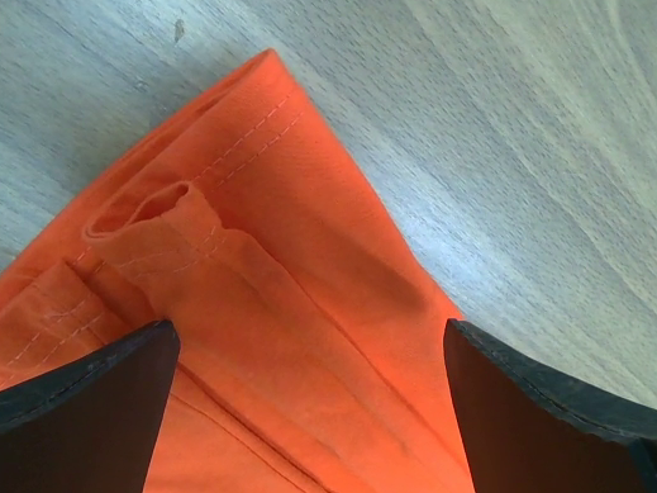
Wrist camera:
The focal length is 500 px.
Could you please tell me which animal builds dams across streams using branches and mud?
Beavers build dams across streams using branches and mud.
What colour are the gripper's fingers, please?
Dark, mostly black
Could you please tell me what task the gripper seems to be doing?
Handling or folding fabric
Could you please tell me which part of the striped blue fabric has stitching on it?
The fabric is actually plain orange rather than striped blue, and the stitching runs near its hemmed edges.
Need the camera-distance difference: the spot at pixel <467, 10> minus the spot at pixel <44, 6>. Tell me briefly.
2.9 centimetres behind.
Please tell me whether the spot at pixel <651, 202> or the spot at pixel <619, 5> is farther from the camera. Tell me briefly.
The spot at pixel <651, 202> is farther.
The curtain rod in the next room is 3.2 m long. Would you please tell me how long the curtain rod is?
The curtain rod is 3.2 m long.
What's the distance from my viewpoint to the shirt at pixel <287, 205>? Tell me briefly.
I'd say 15.3 centimetres.
